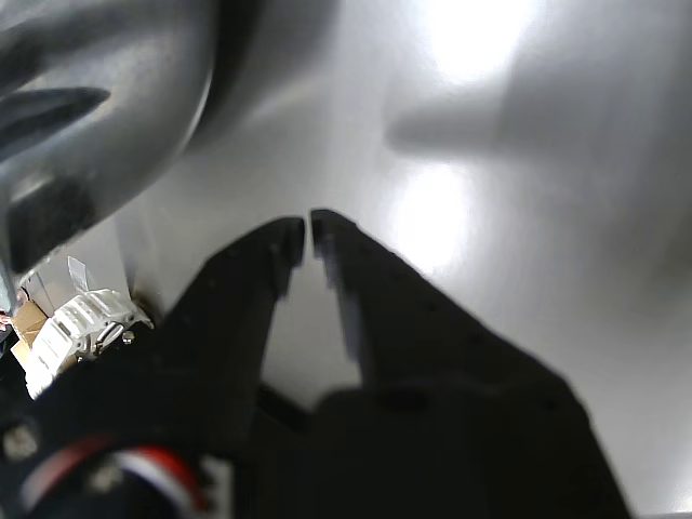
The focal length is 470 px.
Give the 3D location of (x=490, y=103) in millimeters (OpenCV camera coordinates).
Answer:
(41, -42, 112)

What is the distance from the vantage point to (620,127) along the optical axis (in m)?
0.095

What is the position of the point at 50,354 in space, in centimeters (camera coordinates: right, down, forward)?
(-17.8, 5.7, 24.1)

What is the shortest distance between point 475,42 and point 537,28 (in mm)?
18

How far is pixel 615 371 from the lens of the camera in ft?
0.436

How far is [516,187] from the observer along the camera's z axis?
12.2 centimetres

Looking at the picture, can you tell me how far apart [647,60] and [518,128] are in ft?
0.143

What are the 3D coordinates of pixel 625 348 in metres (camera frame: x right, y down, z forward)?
(0.096, 0.028, 0.126)

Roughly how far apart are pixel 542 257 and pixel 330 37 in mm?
91

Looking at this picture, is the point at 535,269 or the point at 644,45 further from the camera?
the point at 535,269

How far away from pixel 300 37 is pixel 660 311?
0.461ft

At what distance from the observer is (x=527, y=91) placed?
10.5cm

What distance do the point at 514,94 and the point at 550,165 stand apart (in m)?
0.022

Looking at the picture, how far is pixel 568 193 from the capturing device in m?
0.114

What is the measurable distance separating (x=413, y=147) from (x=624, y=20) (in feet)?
0.248

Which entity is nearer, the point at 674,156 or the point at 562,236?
the point at 674,156

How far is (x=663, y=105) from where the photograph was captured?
0.084m

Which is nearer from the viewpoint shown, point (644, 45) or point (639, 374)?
point (644, 45)

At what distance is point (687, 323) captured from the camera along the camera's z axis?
0.108m

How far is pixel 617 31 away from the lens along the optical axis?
8.1cm

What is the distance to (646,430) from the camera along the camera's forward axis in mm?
136
